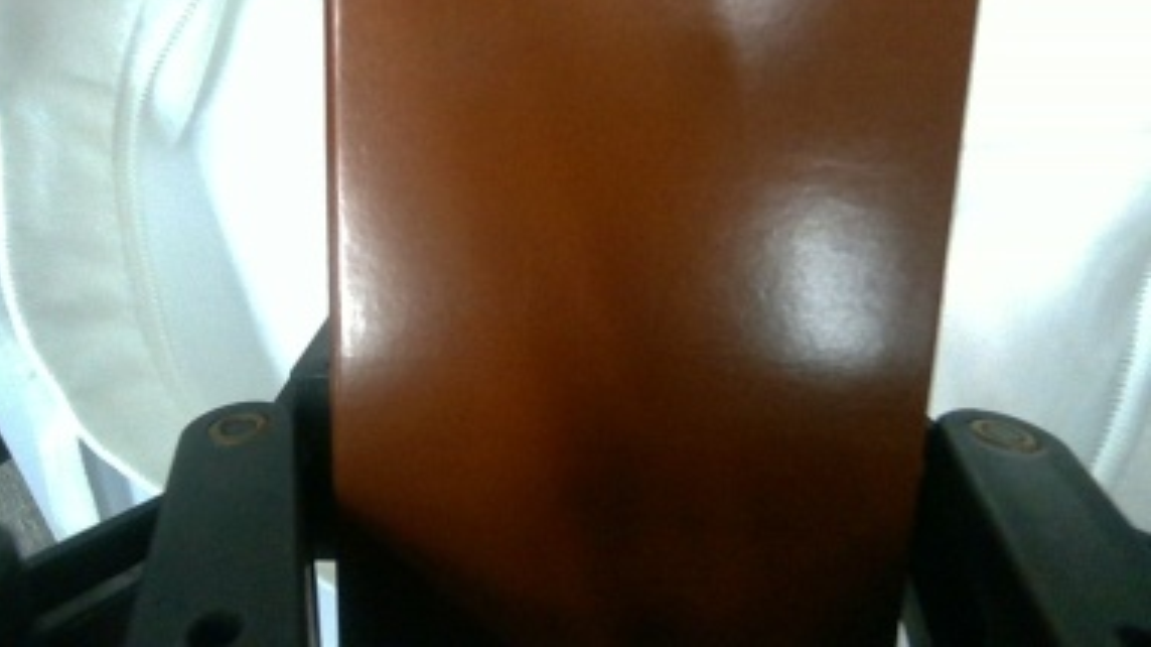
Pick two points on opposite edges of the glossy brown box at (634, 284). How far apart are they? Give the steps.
Physical size ≈ 6.2 cm
Opposite edges: (333, 284), (941, 284)
Size in pixels = 941 − 333 = 608 px
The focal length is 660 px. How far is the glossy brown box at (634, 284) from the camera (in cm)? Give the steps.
Distance = focal length × physical size ÷ size in pixels = 660 × 6.2 ÷ 608 = 6.7 cm
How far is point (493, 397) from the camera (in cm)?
7.0
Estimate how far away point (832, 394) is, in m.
0.068
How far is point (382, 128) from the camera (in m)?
0.066
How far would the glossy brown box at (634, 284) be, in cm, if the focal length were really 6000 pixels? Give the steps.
Distance = focal length × physical size ÷ size in pixels = 6000 × 6.2 ÷ 608 = 61.2 cm
